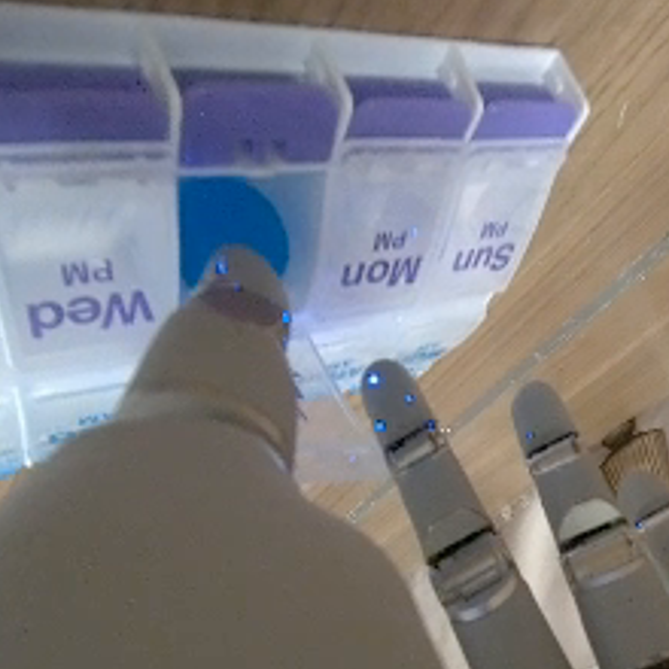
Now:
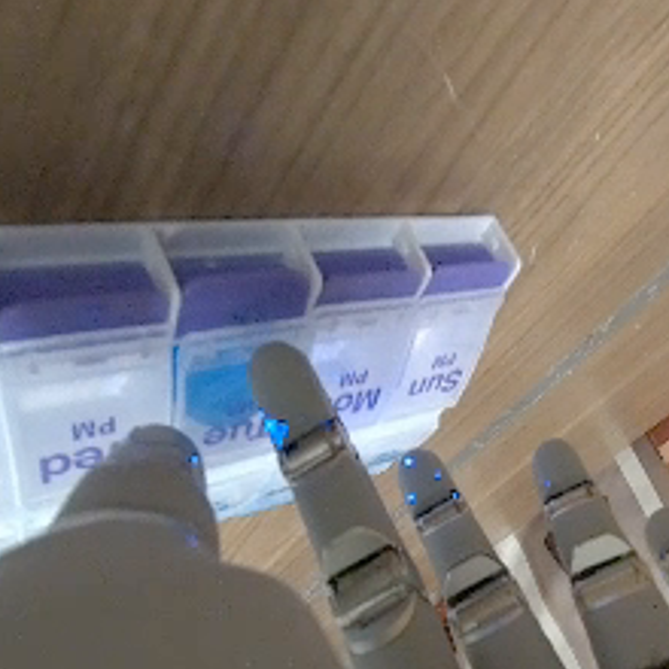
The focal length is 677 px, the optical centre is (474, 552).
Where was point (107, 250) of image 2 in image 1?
[94, 47]
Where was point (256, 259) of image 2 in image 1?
[275, 76]
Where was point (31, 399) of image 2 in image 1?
[10, 225]
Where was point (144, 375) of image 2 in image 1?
[142, 208]
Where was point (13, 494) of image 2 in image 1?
[2, 348]
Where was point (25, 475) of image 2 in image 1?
[13, 326]
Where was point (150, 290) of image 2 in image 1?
[145, 91]
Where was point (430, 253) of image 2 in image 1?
[483, 89]
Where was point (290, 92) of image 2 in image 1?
out of view
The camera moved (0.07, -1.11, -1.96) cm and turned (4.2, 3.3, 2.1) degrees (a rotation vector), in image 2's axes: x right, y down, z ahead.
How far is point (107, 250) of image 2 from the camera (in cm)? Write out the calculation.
Match in image 1: (94, 47)
Lens distortion: small, but non-square pixels can throw off triangulation
Estimated depth: about 12.8 cm
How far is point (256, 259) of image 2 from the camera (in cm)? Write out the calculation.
Match in image 1: (275, 76)
Lens distortion: small, but non-square pixels can throw off triangulation
Estimated depth: about 14.6 cm
